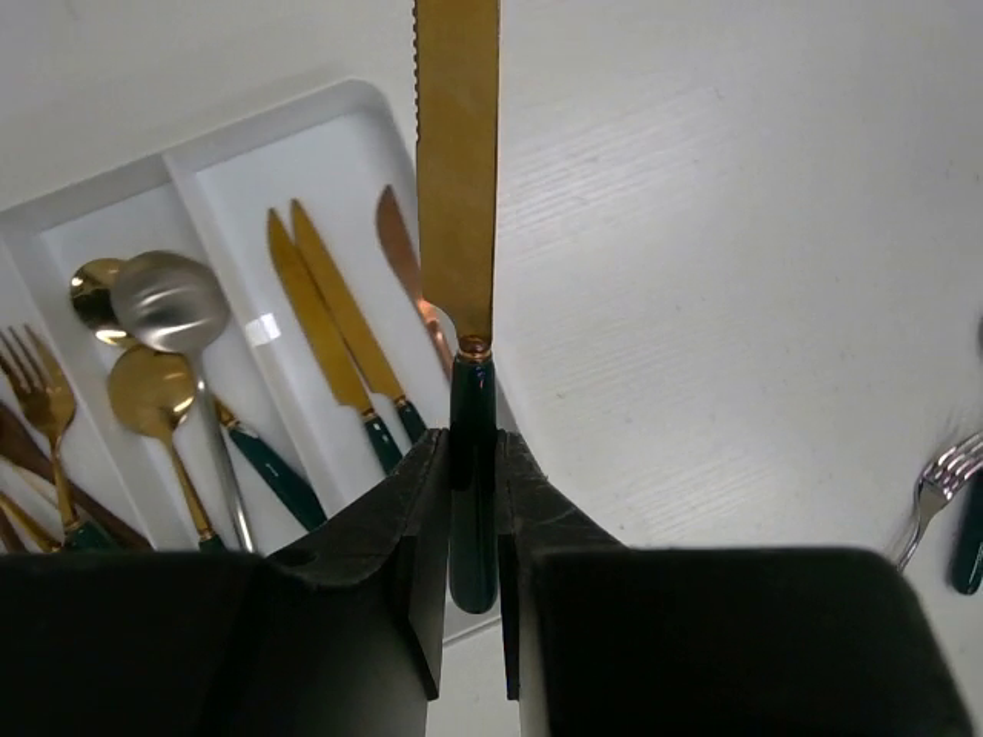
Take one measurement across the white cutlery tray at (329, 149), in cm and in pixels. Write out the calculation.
Physical size ≈ 15.9 cm
Opposite edges: (170, 149), (290, 463)
Apparent size = sqrt((290 - 170)^2 + (463 - 149)^2) = 336 px
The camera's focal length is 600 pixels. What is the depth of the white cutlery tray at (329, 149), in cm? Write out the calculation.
Depth = focal length * physical size / apparent size = 600 * 15.9 / 336 = 28.4 cm
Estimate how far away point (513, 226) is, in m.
0.317
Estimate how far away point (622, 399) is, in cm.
33.4
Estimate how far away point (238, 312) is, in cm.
29.8
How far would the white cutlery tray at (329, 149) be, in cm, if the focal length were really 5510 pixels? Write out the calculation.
Depth = focal length * physical size / apparent size = 5510 * 15.9 / 336 = 260.7 cm
